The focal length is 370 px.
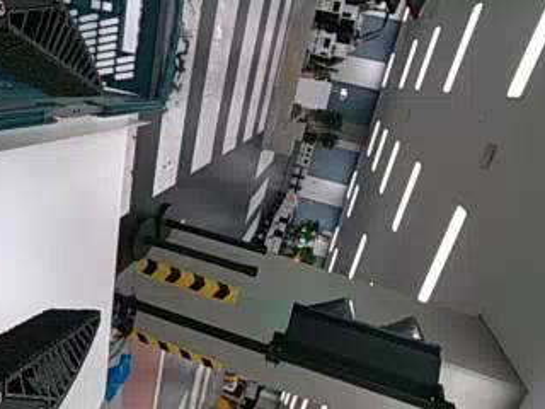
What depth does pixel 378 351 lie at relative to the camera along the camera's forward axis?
1.799m

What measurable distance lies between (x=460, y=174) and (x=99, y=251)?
15.018 ft

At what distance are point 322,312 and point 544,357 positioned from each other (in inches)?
59.94

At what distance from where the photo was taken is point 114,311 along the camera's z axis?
2475mm

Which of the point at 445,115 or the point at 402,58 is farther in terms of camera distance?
the point at 402,58

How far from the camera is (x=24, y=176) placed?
44.2 cm

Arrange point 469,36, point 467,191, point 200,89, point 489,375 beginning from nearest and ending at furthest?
point 489,375
point 200,89
point 467,191
point 469,36

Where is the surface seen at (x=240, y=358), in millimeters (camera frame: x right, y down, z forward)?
(-241, 1156, 2753)

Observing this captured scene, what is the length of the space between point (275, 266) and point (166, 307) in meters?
0.964

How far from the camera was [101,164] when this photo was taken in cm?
60.3

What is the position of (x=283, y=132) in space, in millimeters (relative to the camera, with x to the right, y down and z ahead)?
(190, -1358, 6971)

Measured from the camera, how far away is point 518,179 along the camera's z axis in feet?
10.533

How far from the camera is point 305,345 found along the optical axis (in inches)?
71.73

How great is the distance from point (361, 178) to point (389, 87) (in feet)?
10.194

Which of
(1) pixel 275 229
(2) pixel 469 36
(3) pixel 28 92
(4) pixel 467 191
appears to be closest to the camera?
(3) pixel 28 92

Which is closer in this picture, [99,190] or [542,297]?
[99,190]

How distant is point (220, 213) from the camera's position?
4.996 metres

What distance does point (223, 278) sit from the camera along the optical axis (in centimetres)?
282.5

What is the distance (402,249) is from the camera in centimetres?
584.3

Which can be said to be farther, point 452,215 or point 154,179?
point 452,215

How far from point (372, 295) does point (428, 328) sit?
1.532 ft

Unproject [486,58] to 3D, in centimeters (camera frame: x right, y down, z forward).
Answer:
(261.3, -179.5, 474.6)

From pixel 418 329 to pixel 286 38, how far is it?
5.468 meters
